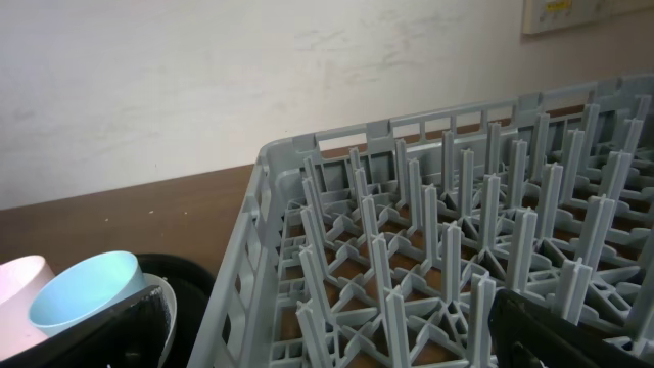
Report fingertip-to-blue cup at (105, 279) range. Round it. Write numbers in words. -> twenty-seven centimetres
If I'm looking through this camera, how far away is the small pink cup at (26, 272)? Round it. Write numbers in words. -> thirty centimetres
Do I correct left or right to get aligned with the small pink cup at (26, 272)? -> left
